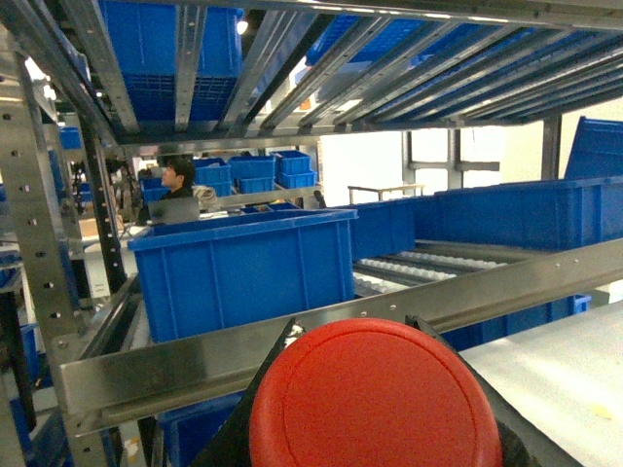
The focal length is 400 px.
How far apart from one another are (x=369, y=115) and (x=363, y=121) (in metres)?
0.04

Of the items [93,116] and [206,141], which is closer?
[93,116]

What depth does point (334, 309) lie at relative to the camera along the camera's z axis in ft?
2.02

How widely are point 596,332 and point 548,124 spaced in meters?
1.21

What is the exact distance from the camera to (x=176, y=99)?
85.4 cm

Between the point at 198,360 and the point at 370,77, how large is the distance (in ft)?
2.50

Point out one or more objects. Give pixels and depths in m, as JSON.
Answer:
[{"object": "red button", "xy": [374, 399], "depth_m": 0.062}]

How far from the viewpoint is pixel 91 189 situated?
1.00 metres

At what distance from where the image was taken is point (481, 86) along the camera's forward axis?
1.18 meters

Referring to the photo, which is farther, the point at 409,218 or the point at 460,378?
the point at 409,218

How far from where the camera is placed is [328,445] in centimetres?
6.0

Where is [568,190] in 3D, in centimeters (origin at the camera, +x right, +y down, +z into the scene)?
(52.3, -10.5, 82.6)

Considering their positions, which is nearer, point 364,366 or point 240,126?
point 364,366

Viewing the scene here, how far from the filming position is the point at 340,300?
0.66 m

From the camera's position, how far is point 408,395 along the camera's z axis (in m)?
0.06

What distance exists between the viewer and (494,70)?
1021 millimetres

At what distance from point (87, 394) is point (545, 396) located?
714mm

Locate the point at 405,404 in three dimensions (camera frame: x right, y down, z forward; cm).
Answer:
(1.3, 2.6, 6.2)
